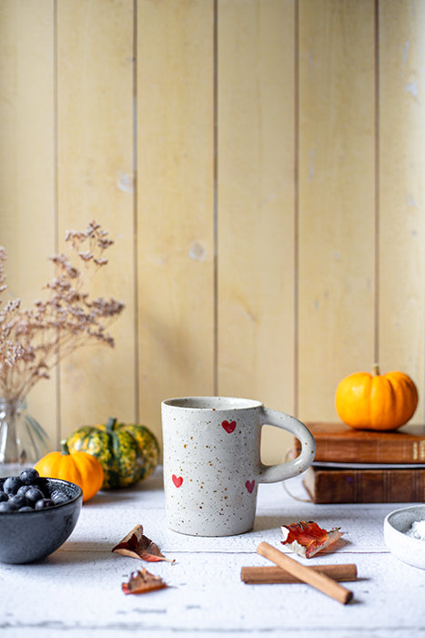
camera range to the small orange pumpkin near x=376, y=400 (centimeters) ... 84.0
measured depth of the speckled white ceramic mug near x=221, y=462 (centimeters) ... 70.8
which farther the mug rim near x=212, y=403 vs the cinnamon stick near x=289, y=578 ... mug rim
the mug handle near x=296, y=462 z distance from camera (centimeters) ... 73.4
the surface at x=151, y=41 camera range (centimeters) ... 94.8
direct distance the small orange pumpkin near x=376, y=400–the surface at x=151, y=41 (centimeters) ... 44.0
